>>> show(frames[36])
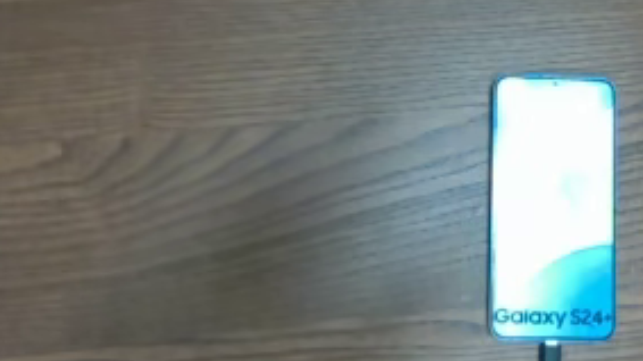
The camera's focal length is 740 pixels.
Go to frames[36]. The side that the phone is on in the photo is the right.
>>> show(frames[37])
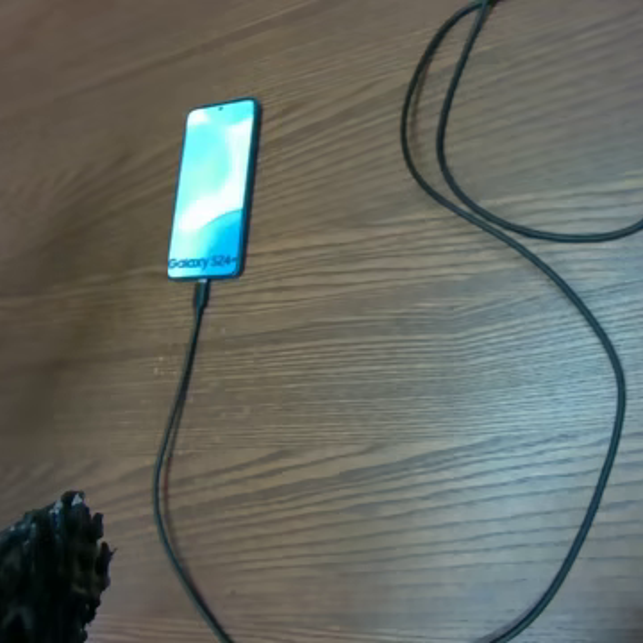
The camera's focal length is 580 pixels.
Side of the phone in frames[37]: left.
